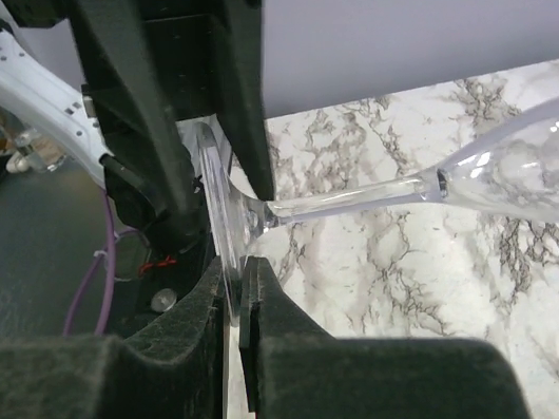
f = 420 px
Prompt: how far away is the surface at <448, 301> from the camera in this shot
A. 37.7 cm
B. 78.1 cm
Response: A.

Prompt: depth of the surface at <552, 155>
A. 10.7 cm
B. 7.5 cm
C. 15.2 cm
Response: C.

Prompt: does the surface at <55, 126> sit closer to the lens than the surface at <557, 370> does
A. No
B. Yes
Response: A.

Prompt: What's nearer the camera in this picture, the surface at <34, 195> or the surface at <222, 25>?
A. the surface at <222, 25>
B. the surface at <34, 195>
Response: A.

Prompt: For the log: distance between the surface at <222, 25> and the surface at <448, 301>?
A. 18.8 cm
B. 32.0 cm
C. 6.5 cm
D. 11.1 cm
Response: B.

